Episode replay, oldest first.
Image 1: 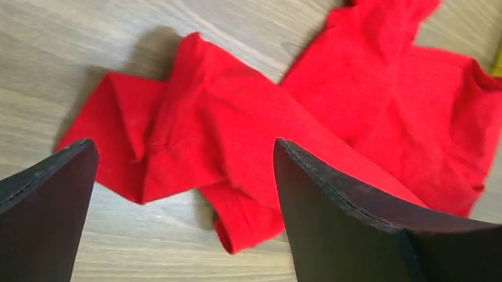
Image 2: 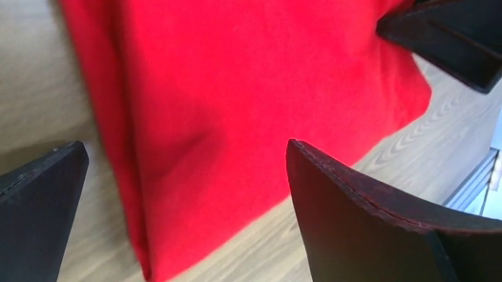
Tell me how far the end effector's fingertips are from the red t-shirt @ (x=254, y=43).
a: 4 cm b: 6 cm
b: 6 cm
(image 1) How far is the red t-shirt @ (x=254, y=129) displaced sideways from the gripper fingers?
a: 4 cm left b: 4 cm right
b: 4 cm right
